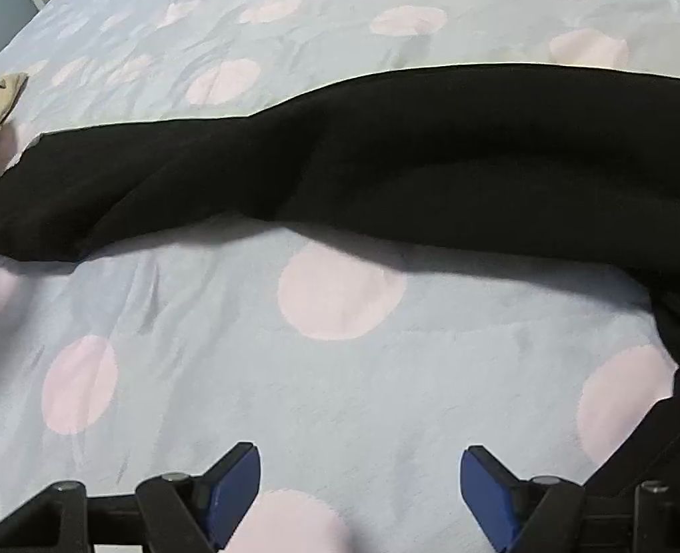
1. Who's farther from the camera here, the spot at x=246, y=531 or the spot at x=225, y=146?
The spot at x=225, y=146.
2. Find the dotted bed sheet. Give the pixel, then the depth in inches.
x=345, y=19, 18.0 inches
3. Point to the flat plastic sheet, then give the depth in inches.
Flat plastic sheet not found.
